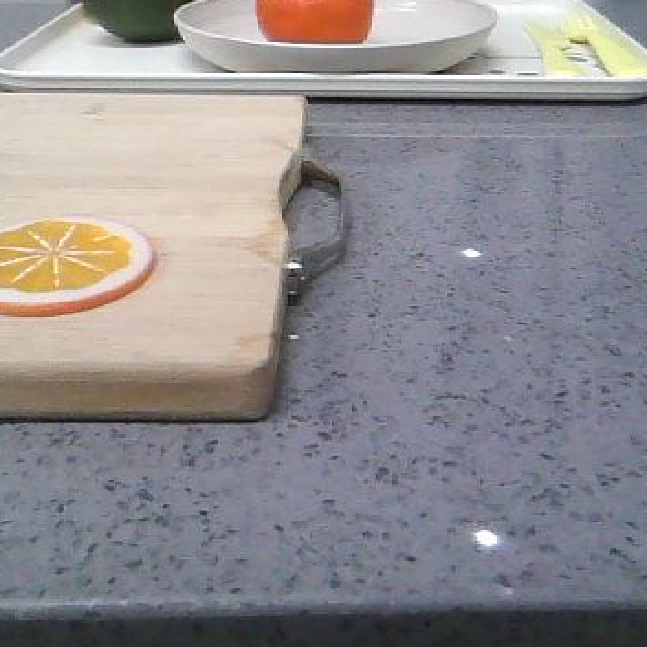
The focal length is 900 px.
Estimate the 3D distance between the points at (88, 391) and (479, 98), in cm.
31.1
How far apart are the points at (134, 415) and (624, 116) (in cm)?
34.4
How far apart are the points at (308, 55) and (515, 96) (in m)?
0.111
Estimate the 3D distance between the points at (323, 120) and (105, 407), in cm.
28.5
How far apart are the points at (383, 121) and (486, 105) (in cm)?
5.5
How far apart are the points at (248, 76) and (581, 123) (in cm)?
17.8
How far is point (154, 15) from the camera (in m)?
0.578
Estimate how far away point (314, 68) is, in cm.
47.3
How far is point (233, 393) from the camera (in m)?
0.222
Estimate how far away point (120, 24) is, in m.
0.579
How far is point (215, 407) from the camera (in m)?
0.222
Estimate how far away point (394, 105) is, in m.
0.483
